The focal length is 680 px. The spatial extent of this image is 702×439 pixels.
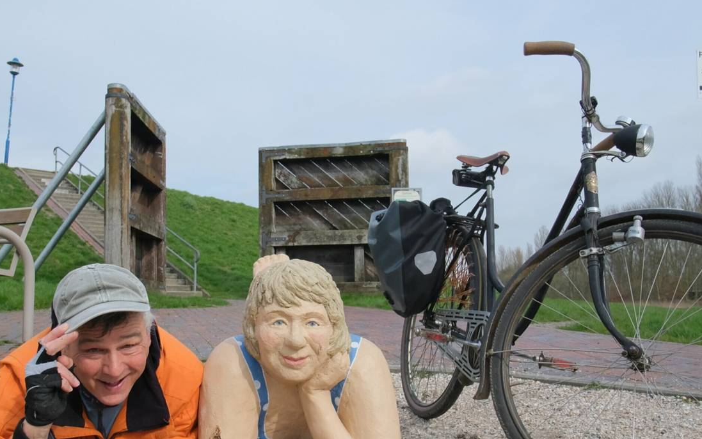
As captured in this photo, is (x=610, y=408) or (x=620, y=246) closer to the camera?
(x=620, y=246)

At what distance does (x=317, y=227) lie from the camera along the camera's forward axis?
972cm

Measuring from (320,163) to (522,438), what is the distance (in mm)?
7767

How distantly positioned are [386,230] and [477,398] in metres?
0.85

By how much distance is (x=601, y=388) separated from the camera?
4144 millimetres

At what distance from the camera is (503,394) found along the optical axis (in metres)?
2.35

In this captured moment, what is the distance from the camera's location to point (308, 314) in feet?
6.59

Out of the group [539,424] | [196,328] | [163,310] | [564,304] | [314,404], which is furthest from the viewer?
[163,310]

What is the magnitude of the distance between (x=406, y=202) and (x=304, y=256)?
21.9 feet

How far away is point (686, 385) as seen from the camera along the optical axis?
13.5ft

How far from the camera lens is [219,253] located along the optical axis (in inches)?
715

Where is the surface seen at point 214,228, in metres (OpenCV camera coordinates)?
(-4.33, 0.30, 21.27)

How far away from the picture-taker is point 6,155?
2581 cm

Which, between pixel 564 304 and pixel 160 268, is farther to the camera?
pixel 160 268

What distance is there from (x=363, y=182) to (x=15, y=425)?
8026 mm

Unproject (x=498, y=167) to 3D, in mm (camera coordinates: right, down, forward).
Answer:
(679, -235, 3292)

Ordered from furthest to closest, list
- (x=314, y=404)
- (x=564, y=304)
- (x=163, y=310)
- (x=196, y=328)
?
(x=163, y=310), (x=196, y=328), (x=564, y=304), (x=314, y=404)

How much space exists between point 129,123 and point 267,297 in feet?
17.9

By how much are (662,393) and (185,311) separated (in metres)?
6.30

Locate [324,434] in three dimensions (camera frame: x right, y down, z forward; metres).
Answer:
(-0.08, 0.66, 2.04)

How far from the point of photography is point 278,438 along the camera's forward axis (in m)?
2.21

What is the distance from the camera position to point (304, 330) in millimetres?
1980

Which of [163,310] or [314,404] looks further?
[163,310]
